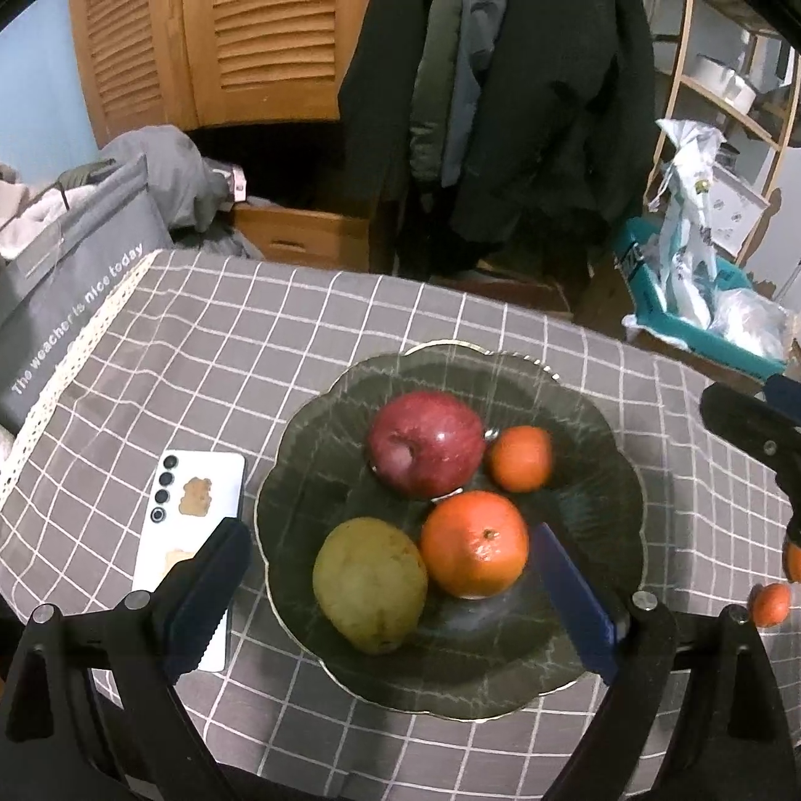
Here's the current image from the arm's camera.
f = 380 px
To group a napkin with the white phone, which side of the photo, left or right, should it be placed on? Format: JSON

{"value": "left"}

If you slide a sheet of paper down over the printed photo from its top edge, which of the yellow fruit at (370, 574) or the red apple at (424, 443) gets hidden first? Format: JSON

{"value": "the red apple"}

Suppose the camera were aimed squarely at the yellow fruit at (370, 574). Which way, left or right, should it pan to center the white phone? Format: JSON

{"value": "left"}

